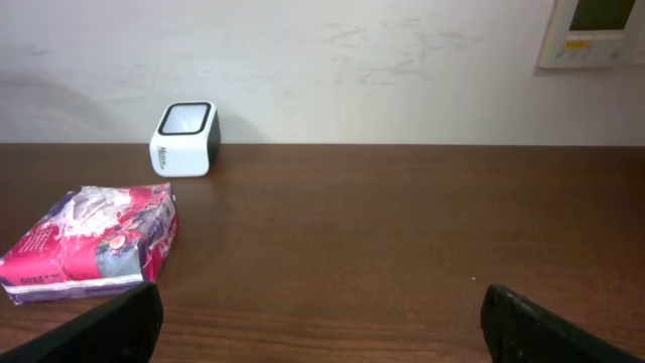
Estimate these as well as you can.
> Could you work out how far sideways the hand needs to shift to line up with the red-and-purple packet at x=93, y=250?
left: 0.203 m
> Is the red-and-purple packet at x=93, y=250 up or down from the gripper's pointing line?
down
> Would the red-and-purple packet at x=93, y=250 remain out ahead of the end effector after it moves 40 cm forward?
no
